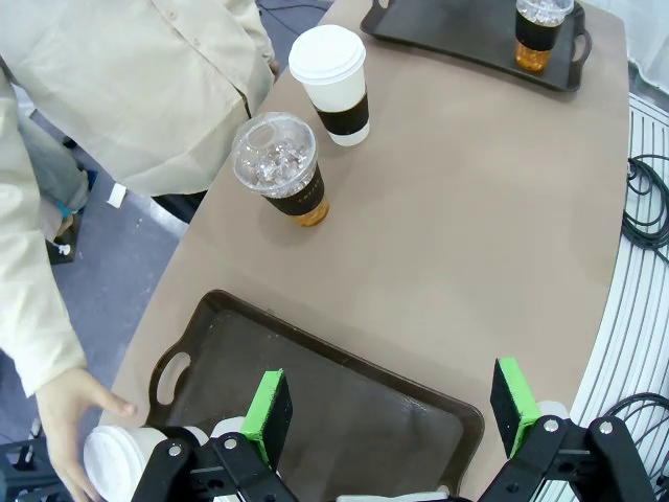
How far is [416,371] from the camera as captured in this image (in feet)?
1.421

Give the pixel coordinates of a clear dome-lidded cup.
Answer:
(280, 168)

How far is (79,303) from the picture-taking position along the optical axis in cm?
158.8

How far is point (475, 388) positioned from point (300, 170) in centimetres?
31.9

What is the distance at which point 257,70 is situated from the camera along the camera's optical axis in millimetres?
600

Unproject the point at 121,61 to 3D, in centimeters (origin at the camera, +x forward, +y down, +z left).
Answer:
(39.8, -25.8, 28.0)

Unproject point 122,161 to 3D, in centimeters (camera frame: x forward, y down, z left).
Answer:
(51.8, -14.9, 33.1)

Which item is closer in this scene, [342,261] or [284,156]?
[284,156]

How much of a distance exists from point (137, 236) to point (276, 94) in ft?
4.329

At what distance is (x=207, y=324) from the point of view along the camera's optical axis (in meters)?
0.495

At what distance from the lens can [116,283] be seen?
5.142 ft

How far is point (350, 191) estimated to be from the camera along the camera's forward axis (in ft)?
1.699

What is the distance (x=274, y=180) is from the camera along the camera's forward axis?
1.240 feet

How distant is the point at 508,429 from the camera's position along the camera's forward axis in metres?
0.104

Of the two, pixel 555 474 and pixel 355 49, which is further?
pixel 355 49

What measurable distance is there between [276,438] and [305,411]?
35.2cm

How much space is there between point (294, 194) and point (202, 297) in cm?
22.1
